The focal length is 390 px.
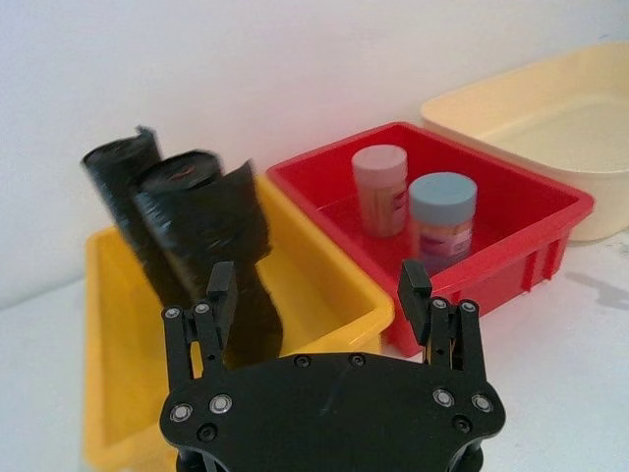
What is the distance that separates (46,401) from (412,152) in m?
0.44

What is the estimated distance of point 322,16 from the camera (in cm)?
44.7

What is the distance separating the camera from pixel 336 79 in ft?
1.61

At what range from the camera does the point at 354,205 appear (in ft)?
1.57

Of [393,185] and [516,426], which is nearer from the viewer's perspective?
[516,426]

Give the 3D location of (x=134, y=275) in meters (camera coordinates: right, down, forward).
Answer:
(-0.176, 0.038, 0.379)

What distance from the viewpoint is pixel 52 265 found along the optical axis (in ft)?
1.45

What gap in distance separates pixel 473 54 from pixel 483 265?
0.44m

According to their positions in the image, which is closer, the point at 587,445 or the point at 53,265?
the point at 587,445

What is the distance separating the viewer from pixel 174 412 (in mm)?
103

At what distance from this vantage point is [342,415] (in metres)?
0.11

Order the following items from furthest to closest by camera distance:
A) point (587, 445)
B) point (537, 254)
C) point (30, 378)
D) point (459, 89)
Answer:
1. point (459, 89)
2. point (30, 378)
3. point (537, 254)
4. point (587, 445)

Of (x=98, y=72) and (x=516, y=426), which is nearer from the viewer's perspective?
(x=516, y=426)

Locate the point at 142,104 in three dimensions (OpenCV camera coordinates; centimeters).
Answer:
(-18.1, -14.0, 40.5)

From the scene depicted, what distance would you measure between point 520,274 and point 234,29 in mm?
369

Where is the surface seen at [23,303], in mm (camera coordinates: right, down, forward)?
(-331, 75, 436)

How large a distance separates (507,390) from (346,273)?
137mm

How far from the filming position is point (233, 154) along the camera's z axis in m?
0.47

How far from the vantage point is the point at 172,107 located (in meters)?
0.42

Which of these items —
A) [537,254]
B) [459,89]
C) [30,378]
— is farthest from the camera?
[459,89]

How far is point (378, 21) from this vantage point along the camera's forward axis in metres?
0.48

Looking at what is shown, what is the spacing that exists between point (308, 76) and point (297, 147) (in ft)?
0.29

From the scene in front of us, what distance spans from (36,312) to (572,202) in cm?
53.1
